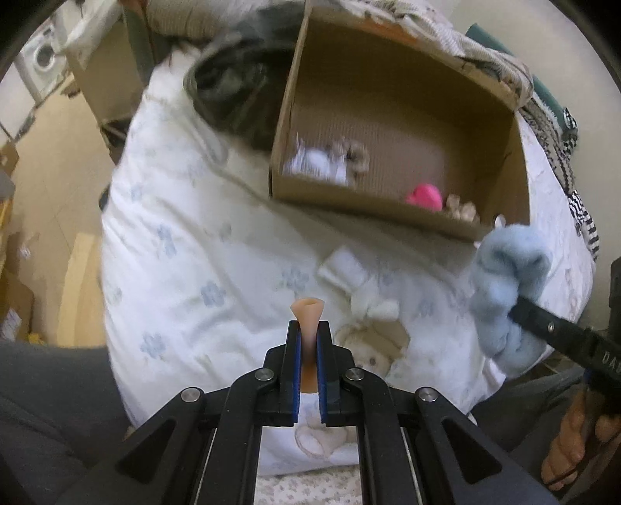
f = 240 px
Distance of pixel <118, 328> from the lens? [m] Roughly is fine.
0.16 m

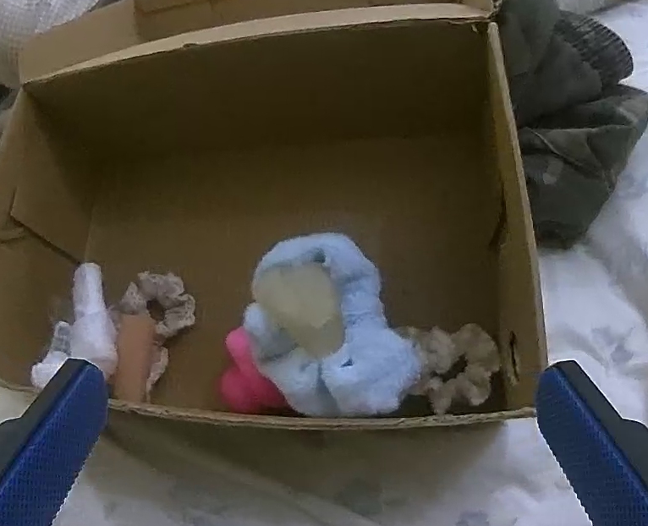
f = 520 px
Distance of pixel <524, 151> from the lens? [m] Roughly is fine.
0.30 m

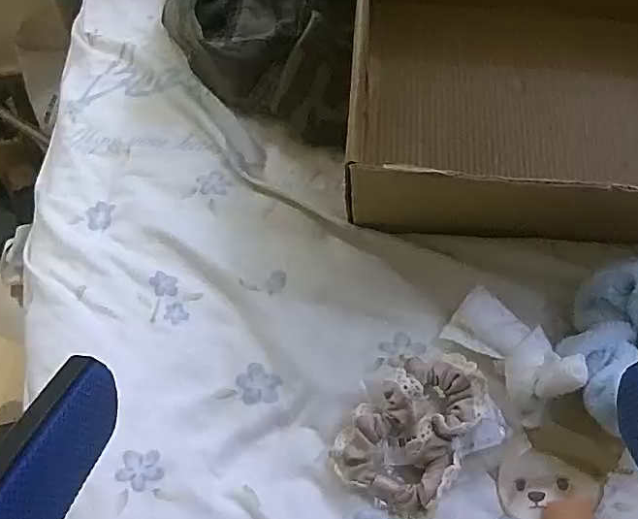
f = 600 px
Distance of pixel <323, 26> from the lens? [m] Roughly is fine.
0.37 m

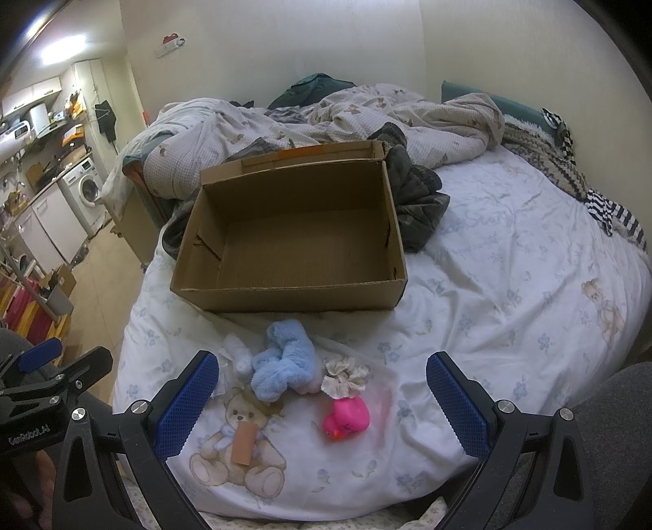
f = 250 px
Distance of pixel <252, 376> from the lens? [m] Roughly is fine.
0.26 m

